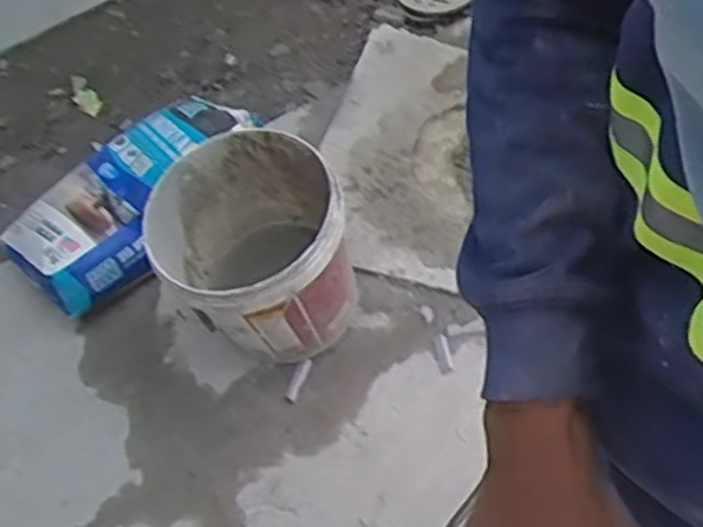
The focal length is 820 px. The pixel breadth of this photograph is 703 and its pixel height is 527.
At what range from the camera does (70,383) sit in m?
1.402

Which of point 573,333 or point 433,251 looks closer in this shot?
point 573,333

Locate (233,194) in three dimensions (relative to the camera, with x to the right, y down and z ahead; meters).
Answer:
(-0.197, -0.115, 1.375)

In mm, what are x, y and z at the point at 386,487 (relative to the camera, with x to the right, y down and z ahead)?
(54, 348, 1275)

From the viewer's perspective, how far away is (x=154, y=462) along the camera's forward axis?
133.6 centimetres

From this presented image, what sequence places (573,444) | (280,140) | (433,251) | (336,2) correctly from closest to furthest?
(573,444), (280,140), (433,251), (336,2)

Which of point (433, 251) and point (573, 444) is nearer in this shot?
point (573, 444)

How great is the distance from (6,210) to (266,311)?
2.526ft

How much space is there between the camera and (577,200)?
0.367m

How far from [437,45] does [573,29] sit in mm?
1440

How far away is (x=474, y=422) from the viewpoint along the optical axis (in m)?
1.307

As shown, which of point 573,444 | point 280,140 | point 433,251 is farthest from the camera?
point 433,251

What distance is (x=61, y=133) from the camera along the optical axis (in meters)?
1.750

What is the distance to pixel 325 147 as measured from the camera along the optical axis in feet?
5.265

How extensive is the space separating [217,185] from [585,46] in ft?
3.390

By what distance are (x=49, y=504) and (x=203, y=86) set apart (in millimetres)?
933

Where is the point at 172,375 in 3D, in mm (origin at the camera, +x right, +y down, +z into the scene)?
(-307, 192, 1410)

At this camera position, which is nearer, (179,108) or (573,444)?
(573,444)

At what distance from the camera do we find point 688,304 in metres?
0.308

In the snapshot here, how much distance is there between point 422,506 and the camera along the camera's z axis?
1.252 metres

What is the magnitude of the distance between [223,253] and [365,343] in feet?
0.955

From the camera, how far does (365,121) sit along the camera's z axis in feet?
5.355

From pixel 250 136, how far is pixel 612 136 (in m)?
0.971
